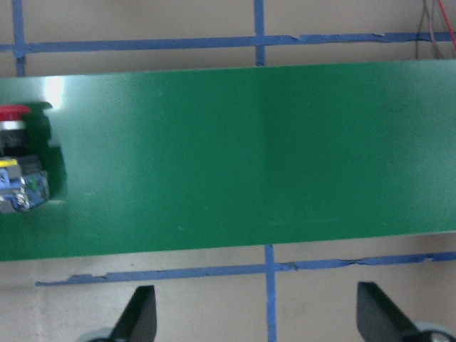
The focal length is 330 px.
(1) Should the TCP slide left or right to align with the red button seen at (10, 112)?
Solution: Left, that's it.
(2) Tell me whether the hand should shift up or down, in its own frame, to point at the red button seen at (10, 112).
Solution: Go up.
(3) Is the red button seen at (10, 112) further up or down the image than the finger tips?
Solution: The red button seen at (10, 112) is further up in the image.
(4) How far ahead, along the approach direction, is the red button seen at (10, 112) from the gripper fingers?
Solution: 98 mm ahead.
